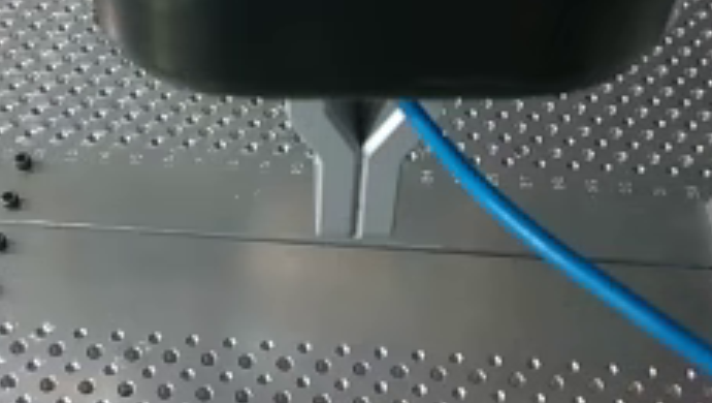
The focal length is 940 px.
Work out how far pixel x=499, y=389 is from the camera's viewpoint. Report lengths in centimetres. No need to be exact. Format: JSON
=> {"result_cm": 49}
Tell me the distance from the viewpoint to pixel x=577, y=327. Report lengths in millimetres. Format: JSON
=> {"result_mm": 521}
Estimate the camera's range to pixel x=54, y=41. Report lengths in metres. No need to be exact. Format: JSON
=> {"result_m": 0.63}
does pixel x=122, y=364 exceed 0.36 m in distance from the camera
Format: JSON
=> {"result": true}
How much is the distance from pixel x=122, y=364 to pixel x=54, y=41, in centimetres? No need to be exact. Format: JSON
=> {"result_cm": 26}
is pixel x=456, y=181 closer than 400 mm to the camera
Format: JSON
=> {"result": false}
